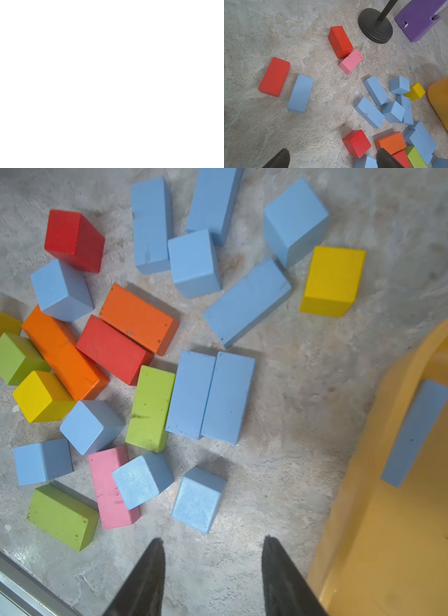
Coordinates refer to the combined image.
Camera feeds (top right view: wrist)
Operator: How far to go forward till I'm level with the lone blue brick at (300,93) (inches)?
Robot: 3.6 in
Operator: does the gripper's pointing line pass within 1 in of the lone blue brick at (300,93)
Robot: No
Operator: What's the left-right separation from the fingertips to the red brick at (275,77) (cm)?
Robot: Left: 9.4 cm
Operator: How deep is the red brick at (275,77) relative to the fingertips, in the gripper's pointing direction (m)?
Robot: 0.099 m
